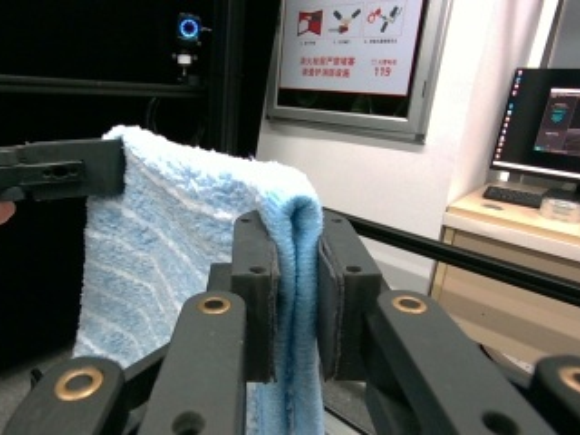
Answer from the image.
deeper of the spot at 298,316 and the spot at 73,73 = The spot at 73,73.
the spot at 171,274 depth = 6.7 inches.
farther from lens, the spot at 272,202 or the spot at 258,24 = The spot at 258,24.
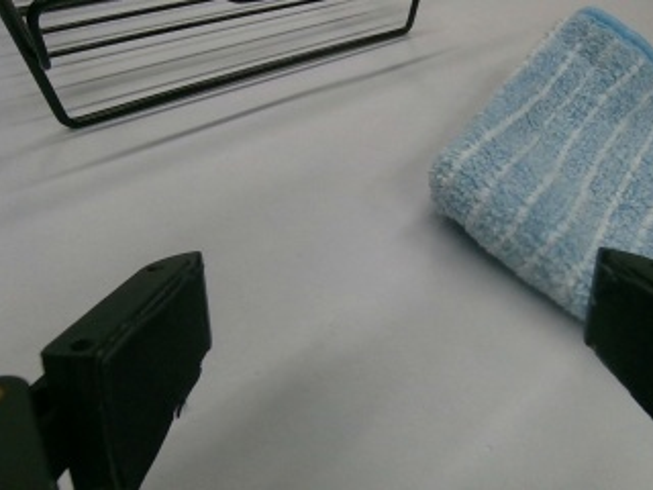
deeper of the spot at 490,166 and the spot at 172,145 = The spot at 172,145.
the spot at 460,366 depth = 5.5 inches.
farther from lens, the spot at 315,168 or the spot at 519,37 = The spot at 519,37.
